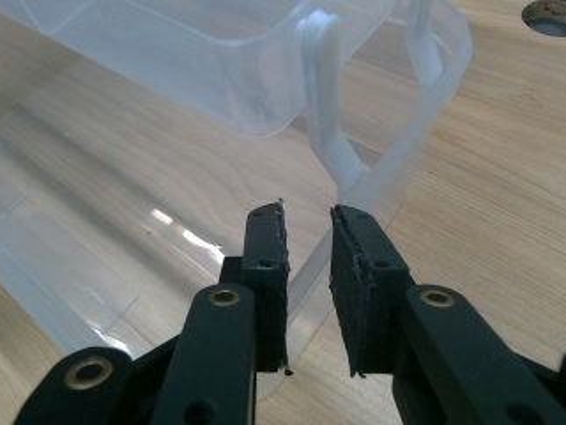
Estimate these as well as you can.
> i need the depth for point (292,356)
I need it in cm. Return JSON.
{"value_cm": 19.2}
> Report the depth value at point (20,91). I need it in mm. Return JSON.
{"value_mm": 324}
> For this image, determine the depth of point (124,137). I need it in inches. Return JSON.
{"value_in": 11.1}
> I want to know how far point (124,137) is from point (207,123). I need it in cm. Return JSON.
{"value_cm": 6.3}
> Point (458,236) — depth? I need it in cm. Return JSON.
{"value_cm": 21.8}
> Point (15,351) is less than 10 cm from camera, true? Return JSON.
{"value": false}
